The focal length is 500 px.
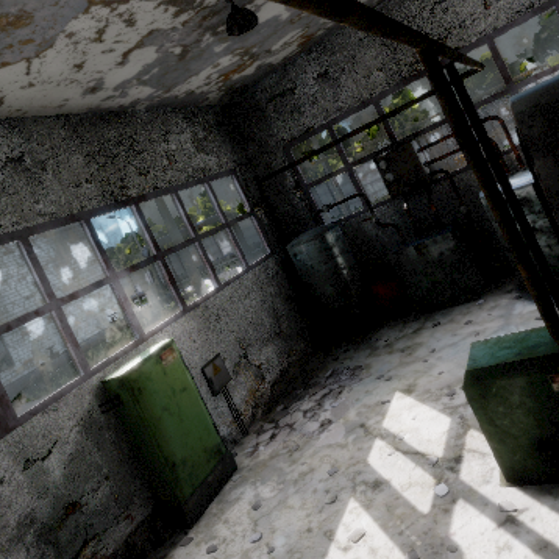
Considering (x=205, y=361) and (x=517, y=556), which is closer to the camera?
(x=517, y=556)

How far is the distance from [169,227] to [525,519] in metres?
15.3

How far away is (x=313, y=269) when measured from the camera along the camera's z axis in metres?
12.3

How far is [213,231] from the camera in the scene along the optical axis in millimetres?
11223

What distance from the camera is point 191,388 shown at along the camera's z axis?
8531 millimetres

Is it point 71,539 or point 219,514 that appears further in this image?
point 219,514

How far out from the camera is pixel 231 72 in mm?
10840

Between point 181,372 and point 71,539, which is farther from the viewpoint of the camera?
point 181,372

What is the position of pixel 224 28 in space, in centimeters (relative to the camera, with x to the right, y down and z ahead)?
(-97, -434, 817)

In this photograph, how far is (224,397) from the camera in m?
9.85

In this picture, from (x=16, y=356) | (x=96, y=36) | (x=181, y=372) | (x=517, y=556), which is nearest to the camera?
(x=517, y=556)

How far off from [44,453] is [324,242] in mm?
7648

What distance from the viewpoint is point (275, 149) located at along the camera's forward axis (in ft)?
43.4

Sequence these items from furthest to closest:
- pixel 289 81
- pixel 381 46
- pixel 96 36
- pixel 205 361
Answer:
pixel 289 81 > pixel 381 46 > pixel 205 361 > pixel 96 36

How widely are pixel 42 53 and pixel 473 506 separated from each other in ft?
24.3

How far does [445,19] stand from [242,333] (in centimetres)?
808

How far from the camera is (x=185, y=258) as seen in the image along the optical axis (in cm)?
1863

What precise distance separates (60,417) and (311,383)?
18.2 feet

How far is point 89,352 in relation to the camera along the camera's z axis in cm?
3055

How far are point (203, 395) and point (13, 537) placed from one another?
3.91 metres

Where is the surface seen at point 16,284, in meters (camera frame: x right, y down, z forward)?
(-17.40, 0.30, 31.62)

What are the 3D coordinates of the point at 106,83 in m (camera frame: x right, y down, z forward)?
(-2.98, -3.38, 8.04)

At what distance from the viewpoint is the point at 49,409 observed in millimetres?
6812
